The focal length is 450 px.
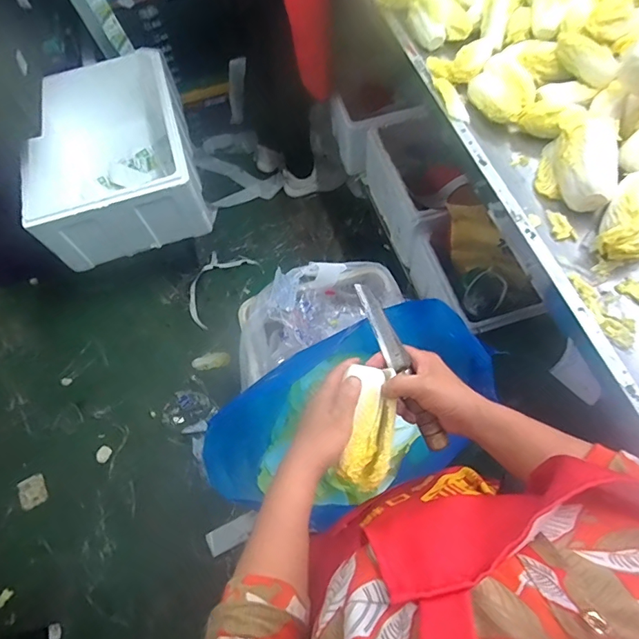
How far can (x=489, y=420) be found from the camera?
0.441 meters

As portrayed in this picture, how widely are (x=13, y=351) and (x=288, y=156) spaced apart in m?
1.137

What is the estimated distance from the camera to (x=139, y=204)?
118.9 cm

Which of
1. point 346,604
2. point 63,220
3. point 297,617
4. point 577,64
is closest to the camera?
point 346,604

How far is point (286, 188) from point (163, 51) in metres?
0.585

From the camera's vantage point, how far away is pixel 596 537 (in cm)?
25.7

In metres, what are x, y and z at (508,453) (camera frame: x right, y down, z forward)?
(0.184, 0.131, 0.438)

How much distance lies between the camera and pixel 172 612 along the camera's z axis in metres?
1.185

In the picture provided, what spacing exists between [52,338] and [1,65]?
816 millimetres

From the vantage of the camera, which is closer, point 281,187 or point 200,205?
point 200,205

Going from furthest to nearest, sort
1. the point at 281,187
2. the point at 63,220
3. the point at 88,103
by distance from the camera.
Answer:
the point at 281,187 > the point at 88,103 > the point at 63,220

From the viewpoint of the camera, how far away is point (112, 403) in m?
1.426

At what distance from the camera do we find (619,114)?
28.79 inches

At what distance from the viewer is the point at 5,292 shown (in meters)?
1.587

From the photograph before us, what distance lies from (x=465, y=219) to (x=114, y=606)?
4.316ft

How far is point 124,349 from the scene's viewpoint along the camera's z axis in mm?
1511

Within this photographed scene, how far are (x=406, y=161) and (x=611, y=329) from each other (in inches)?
31.64

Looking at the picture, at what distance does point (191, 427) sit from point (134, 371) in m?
0.292

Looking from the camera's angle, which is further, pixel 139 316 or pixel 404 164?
pixel 139 316

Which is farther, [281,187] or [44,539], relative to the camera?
[281,187]

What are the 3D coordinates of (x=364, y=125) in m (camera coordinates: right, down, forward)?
(0.126, -0.548, 1.272)

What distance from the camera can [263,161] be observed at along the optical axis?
1.744 metres

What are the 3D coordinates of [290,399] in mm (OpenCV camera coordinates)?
(-58, 158, 886)
